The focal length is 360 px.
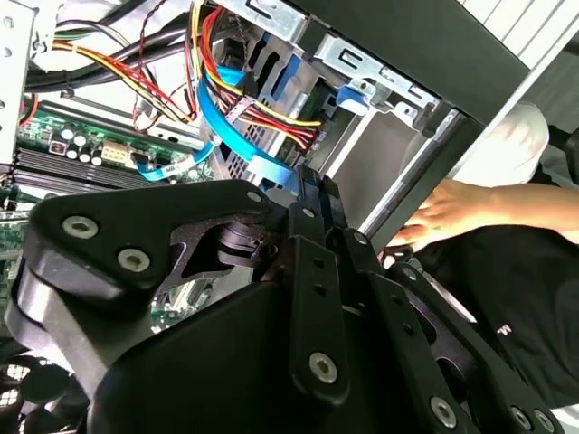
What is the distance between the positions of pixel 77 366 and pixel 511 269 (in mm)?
837

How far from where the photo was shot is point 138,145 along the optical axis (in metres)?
0.312

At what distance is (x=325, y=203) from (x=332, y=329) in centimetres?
7.7

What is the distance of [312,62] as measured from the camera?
0.647 feet

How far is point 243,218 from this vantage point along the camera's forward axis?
0.351 feet

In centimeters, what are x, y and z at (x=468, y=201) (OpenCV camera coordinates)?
(24.8, -2.0, 49.2)

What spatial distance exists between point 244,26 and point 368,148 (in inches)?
4.97

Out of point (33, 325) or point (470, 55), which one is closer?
point (33, 325)

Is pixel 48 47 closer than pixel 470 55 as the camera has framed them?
No

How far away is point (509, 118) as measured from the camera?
63.4 cm

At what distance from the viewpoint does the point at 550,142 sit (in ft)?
2.885

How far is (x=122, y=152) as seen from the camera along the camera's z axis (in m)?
0.301

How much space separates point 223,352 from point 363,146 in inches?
9.73

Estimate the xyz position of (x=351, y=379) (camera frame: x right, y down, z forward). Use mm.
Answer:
(13, 34, 74)

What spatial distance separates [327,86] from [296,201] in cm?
8.7

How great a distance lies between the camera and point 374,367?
79 millimetres

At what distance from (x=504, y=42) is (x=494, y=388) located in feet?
1.412

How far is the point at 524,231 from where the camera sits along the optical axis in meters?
0.732

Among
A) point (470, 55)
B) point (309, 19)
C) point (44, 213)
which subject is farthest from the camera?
point (470, 55)

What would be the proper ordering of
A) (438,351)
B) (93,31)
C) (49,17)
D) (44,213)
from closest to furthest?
1. (44,213)
2. (438,351)
3. (49,17)
4. (93,31)

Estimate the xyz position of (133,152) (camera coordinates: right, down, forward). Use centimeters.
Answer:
(-13.4, -5.4, 30.7)

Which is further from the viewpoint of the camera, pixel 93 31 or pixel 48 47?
pixel 93 31

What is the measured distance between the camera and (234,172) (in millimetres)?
247
